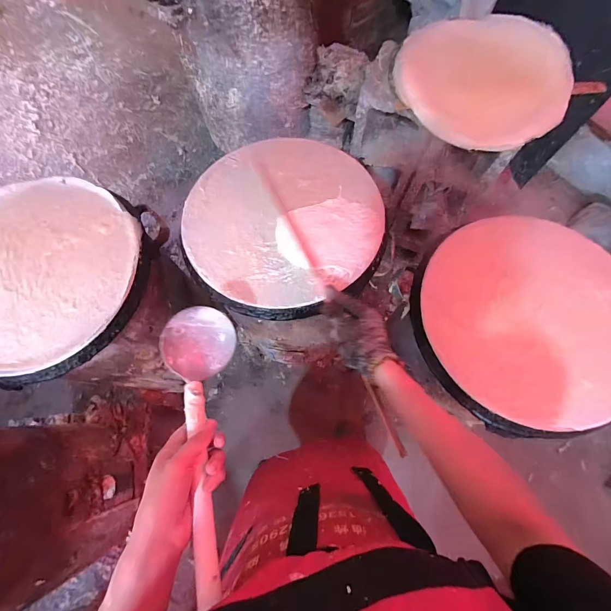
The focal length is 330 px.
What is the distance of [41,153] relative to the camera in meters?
0.948

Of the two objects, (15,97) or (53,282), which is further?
(15,97)

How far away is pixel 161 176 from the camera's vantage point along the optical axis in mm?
1254

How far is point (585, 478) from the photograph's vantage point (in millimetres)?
1172

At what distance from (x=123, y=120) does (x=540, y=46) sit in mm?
1131

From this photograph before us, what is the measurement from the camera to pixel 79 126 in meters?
0.960

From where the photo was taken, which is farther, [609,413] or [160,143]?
[160,143]

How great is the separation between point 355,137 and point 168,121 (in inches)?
26.25

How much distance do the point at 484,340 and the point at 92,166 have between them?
1222 millimetres

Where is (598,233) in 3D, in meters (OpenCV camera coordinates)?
(1.238, -0.303, 1.388)

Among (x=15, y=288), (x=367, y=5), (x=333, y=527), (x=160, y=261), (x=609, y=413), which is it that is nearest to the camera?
(x=333, y=527)

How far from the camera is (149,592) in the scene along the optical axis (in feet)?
0.885

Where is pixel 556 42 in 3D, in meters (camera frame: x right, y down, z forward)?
(0.566, -0.592, 0.740)

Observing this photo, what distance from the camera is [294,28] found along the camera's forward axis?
761mm

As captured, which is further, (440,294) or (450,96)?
(450,96)

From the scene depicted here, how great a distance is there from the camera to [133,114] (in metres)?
1.029

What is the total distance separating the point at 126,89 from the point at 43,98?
0.704 ft

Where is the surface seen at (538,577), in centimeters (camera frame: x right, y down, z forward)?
(18.4, 21.5, 26.0)

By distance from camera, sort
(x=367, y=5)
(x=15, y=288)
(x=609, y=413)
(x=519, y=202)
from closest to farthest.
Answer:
1. (x=609, y=413)
2. (x=15, y=288)
3. (x=367, y=5)
4. (x=519, y=202)

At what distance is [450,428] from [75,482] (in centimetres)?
72.7

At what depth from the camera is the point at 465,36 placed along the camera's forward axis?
2.411ft

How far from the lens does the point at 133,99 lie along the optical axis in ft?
3.279

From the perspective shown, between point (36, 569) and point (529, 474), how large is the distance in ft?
4.571
